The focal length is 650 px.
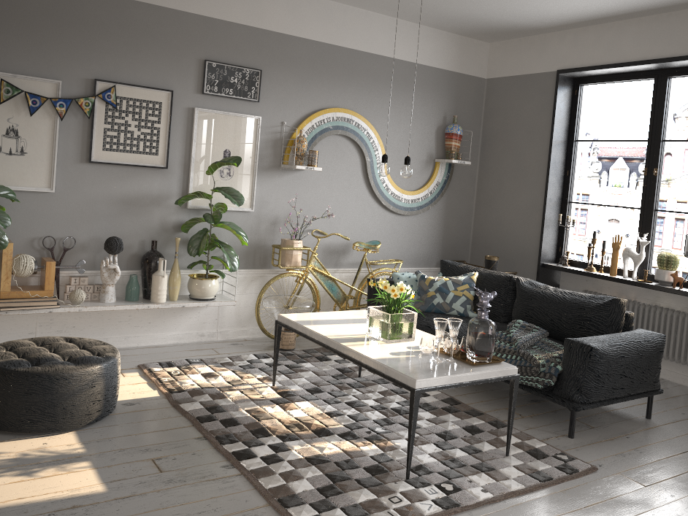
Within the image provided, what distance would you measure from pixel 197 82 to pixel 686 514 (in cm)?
427

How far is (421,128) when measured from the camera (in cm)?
635

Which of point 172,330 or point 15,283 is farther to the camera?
point 172,330

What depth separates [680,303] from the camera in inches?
209

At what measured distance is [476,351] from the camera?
3.50 meters

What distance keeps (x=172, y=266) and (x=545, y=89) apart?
382 centimetres

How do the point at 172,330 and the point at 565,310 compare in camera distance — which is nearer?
the point at 565,310

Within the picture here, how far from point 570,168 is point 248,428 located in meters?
4.04

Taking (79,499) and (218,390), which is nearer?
(79,499)

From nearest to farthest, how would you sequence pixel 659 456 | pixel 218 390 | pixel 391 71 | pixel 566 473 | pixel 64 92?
pixel 566 473
pixel 659 456
pixel 218 390
pixel 64 92
pixel 391 71

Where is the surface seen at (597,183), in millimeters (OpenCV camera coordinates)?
(16183, -4742, 40674)

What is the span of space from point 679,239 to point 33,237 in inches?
1503

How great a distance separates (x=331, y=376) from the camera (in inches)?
185

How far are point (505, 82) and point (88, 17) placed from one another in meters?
4.00

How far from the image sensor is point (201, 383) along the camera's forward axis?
4.31 m

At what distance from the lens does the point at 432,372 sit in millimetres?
3276

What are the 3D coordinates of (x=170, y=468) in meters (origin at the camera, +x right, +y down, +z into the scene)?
(-0.82, 0.99, 3.16)

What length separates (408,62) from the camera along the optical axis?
20.2ft

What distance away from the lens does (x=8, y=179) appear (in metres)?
4.43

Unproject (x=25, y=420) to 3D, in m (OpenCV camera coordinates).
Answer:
(-1.60, 0.81, 3.34)

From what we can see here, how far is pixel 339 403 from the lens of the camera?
417cm

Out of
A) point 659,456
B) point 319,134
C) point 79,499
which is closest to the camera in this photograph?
point 79,499

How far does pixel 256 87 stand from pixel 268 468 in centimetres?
324
